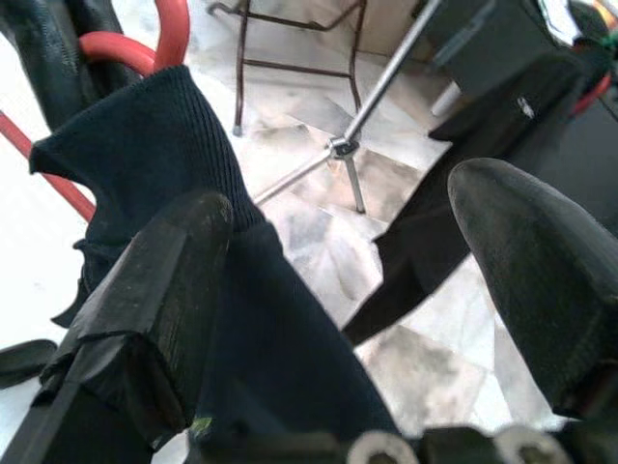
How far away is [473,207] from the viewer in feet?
0.308

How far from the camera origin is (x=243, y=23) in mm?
1170

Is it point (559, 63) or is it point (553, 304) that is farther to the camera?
point (559, 63)

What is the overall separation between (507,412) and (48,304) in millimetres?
1175

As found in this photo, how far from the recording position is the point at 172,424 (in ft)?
0.225

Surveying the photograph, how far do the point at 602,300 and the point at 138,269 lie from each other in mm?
71

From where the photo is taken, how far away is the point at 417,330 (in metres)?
1.107

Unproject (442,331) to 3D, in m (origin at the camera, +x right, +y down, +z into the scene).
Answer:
(0.386, 0.301, 1.138)

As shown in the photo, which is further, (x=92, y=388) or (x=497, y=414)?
(x=497, y=414)

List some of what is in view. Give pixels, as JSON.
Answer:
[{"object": "black cloth", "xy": [175, 156]}]

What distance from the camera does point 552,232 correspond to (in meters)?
0.066

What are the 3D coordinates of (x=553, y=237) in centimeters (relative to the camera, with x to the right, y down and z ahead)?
(4.1, 0.2, 6.6)

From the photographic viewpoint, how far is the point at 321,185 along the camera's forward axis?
124.3 centimetres

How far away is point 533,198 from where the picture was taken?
0.241 ft

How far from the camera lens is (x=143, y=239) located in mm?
71

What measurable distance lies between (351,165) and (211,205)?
95.9 cm

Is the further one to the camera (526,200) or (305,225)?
(305,225)

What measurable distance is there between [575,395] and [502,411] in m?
1.222
